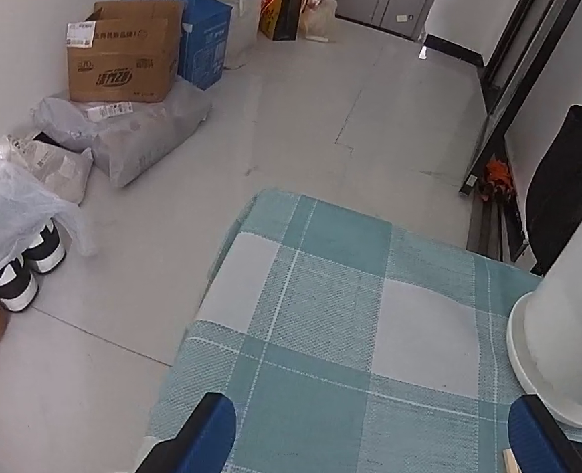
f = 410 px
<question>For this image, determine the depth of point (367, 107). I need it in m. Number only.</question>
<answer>1.387</answer>
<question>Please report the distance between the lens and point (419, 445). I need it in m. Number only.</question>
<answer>0.193</answer>
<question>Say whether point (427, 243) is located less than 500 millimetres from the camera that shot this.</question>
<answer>Yep.</answer>
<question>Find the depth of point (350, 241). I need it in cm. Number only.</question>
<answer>29.3</answer>
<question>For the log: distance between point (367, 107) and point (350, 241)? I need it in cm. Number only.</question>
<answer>120.6</answer>
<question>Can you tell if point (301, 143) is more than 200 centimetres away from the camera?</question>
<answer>Nope.</answer>
